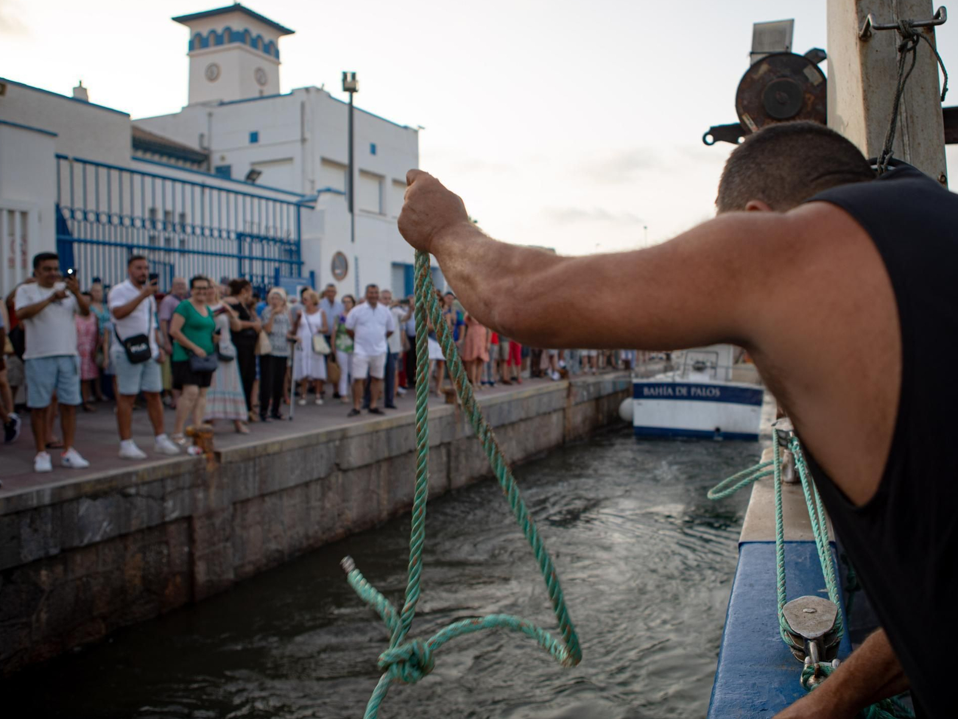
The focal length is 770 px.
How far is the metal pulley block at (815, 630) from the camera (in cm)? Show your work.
Opposite edges: (809, 595), (809, 661)
Actual size ≈ 19.2 cm
Size in the image = 661 - 595 = 66 px
Distance from the camera = focal length * actual size / size in the image = 770 * 19.2 / 66 = 224.0 cm
